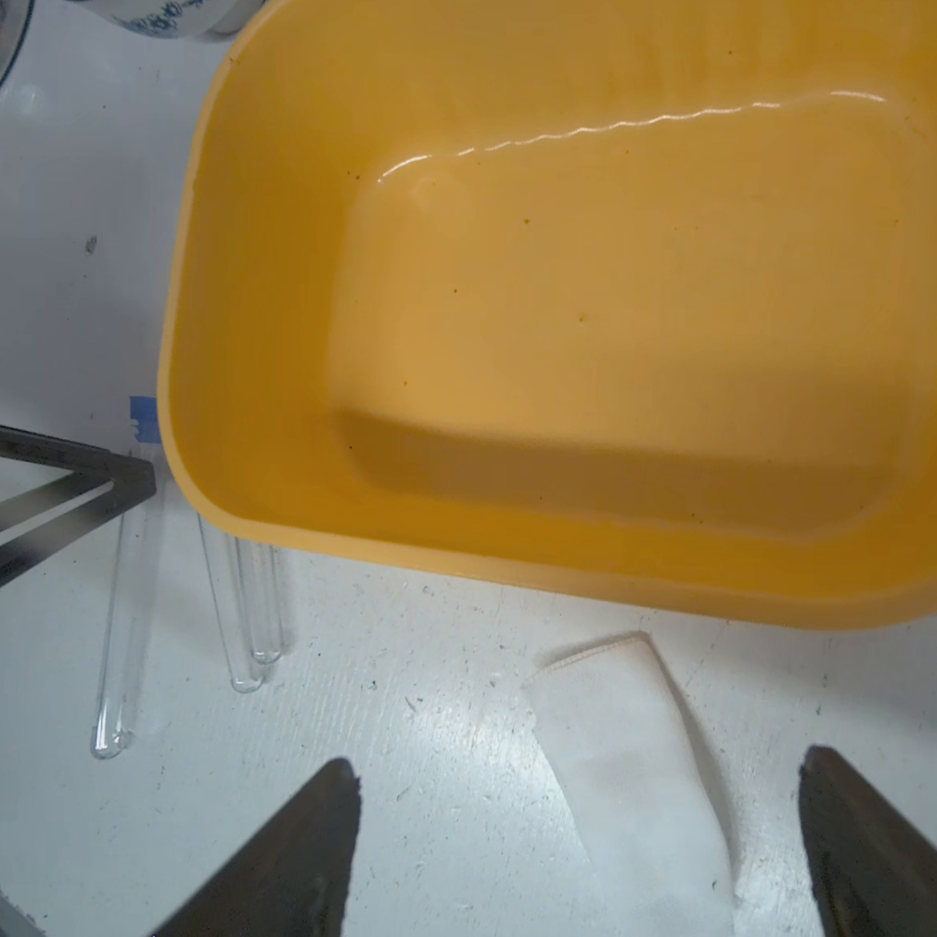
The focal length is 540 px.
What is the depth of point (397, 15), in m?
0.168
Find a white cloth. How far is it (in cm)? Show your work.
Pixel: (627, 758)
Endpoints: (573, 823), (705, 772)
Apparent size = √((705 − 573)² + (823 − 772)²) = 142 px
Physical size ≈ 4.7 cm
Depth = focal length × physical size / apparent size = 540 × 4.7 / 142 = 17.9 cm
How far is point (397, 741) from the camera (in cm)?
20.6
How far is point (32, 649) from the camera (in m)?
0.291
